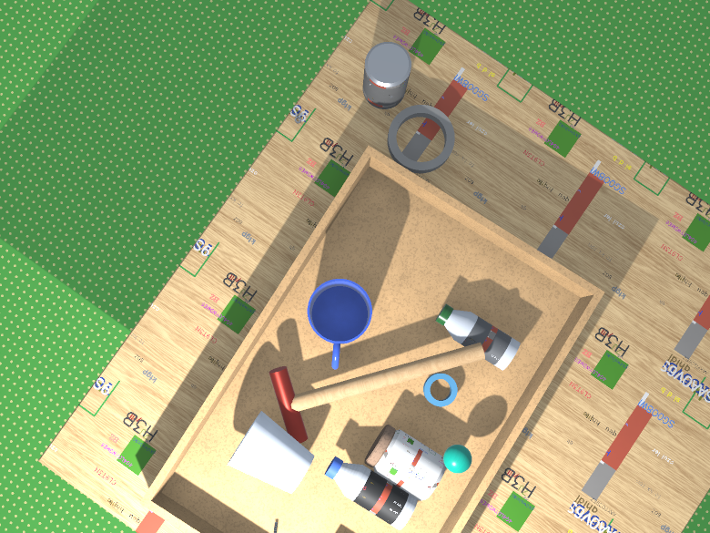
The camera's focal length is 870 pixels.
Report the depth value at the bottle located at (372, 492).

about 1.22 m

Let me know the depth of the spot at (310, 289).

about 1.32 m

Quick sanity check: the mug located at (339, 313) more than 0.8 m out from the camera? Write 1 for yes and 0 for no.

1

